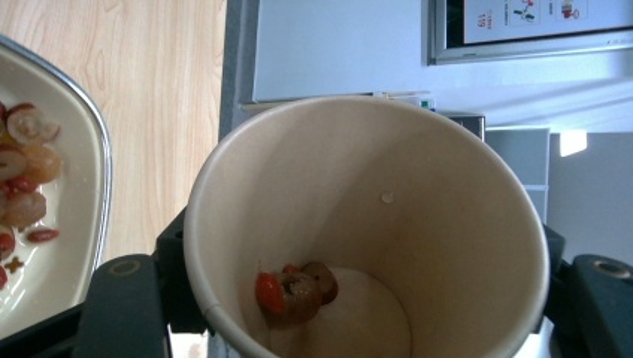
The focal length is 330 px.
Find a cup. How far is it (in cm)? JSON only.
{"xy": [418, 209], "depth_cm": 11.0}
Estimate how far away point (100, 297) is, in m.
0.06
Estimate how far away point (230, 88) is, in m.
1.57
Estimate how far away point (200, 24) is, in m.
0.43
